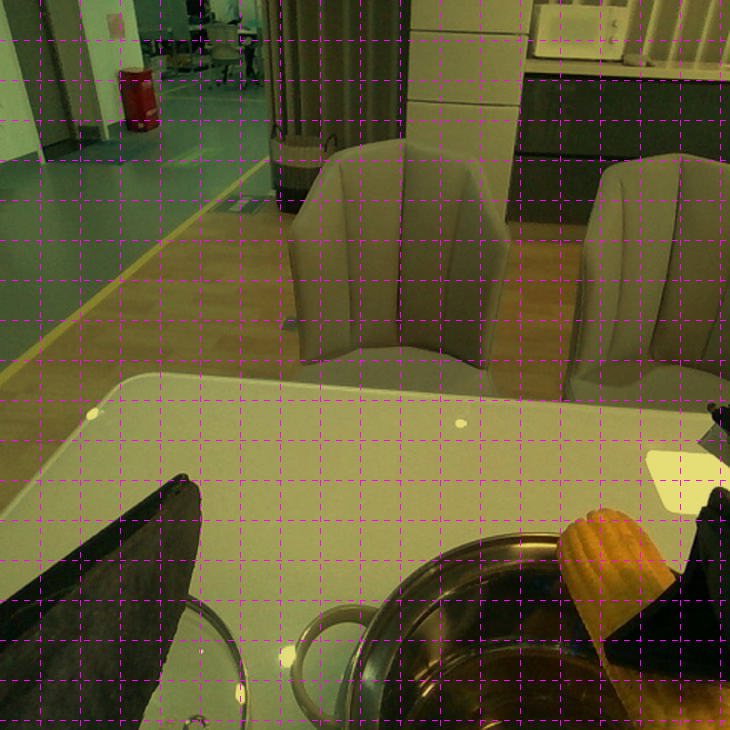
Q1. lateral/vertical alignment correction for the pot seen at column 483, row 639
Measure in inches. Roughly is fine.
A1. right 2 in, down 11 in

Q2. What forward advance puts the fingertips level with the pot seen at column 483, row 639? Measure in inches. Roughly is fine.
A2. 7 in

